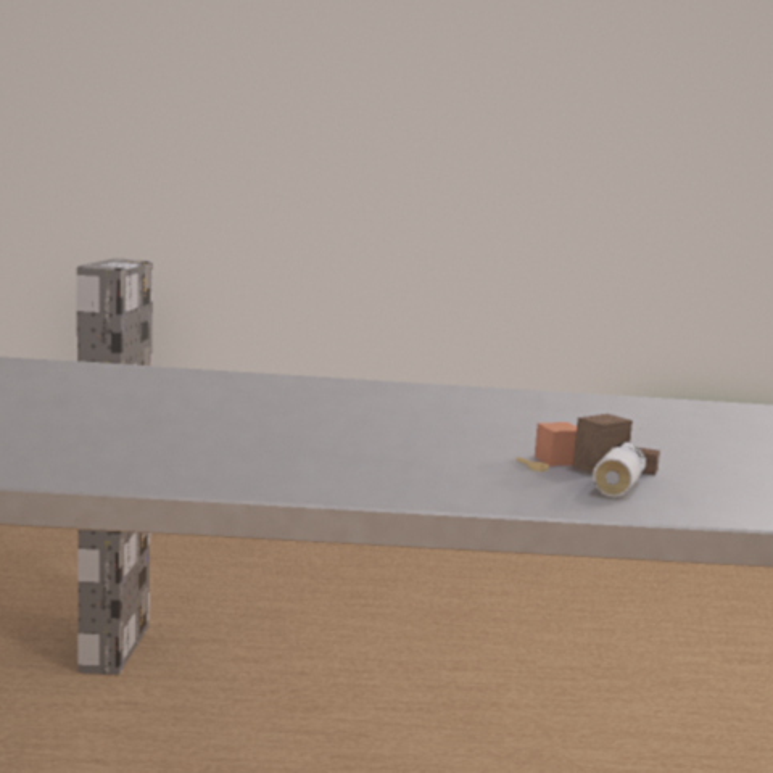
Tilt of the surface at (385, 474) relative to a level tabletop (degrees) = 0
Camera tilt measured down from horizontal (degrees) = 11
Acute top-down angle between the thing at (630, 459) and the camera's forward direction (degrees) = 24
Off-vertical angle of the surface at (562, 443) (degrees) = 0
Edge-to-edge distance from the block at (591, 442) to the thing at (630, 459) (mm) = 5
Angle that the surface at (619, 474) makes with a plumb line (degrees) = 4
